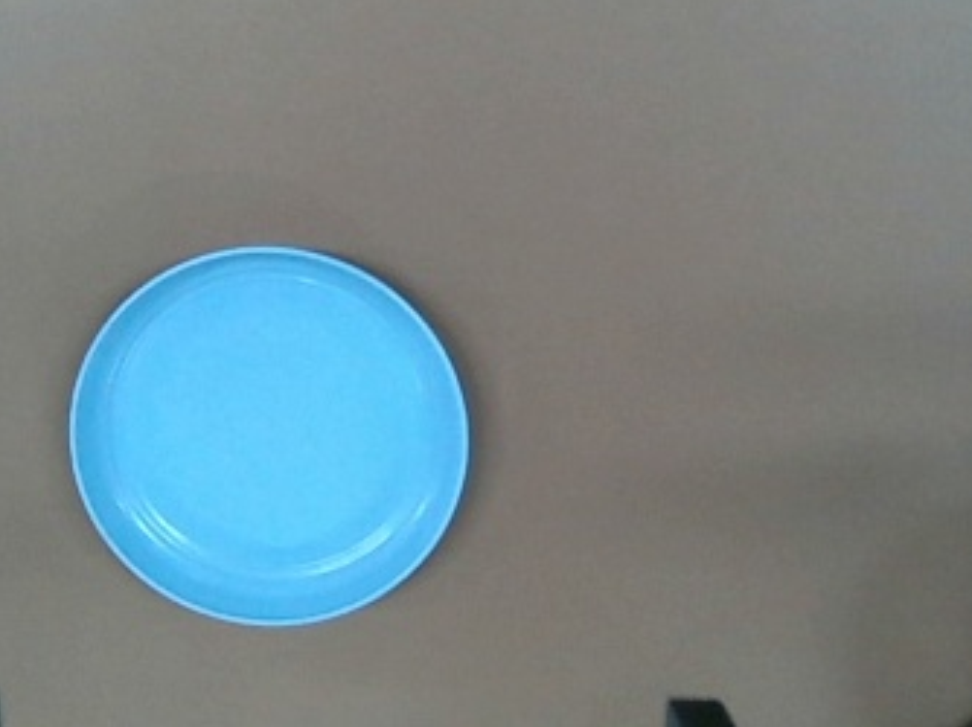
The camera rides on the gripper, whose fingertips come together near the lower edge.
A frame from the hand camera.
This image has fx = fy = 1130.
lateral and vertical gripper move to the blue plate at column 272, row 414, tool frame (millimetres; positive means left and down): 59, 38
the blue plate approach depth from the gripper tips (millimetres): 409
